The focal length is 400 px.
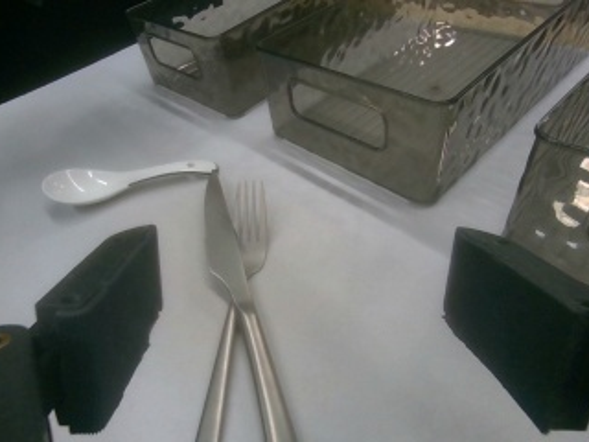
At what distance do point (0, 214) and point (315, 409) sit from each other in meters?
0.296

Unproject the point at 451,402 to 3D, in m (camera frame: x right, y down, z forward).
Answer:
(0.070, 0.081, 0.182)

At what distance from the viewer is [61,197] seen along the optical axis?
0.295 meters

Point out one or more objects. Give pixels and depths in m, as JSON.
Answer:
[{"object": "knife", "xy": [230, 264], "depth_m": 0.239}, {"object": "white spoon", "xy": [96, 183], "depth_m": 0.305}, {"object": "fork", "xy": [249, 216], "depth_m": 0.277}]

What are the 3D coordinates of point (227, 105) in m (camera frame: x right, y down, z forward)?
(-0.061, -0.104, 0.360)

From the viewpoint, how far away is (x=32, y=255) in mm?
274

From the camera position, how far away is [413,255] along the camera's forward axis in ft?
0.786

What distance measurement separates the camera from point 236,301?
0.222m

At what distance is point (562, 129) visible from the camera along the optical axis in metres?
0.217

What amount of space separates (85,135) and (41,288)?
7.39 inches

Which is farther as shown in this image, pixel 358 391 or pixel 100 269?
pixel 358 391

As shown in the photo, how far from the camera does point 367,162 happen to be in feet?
0.901

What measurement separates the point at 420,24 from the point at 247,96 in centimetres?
20.8

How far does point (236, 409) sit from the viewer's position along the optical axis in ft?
0.615

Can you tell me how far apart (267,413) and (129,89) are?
0.390 metres

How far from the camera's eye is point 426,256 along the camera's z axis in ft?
0.780

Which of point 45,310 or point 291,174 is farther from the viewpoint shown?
point 291,174

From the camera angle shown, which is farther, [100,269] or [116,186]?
[116,186]
